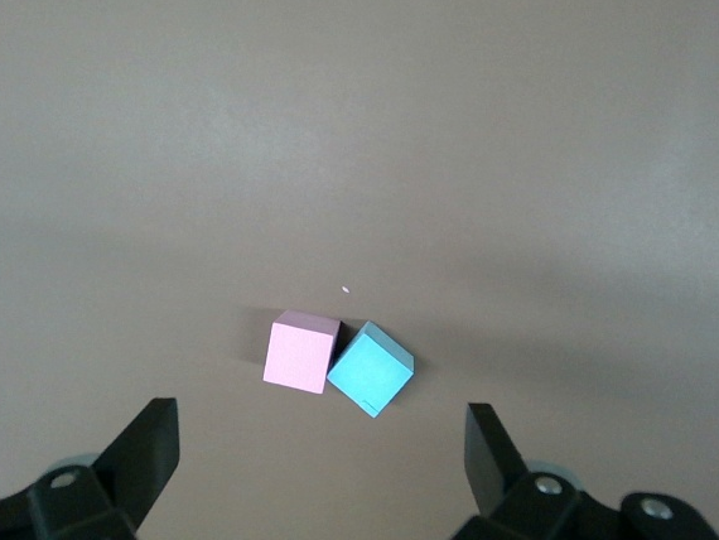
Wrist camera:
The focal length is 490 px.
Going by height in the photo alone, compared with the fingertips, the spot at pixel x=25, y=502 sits lower.
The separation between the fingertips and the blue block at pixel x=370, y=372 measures 31.1 cm.
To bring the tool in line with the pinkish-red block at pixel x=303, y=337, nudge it left.
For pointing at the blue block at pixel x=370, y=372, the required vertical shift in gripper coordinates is down.
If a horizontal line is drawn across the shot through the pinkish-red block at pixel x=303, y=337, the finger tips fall below it.
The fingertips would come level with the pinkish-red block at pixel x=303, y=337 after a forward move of 30.0 cm.
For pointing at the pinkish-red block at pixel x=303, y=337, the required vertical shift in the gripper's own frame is down.
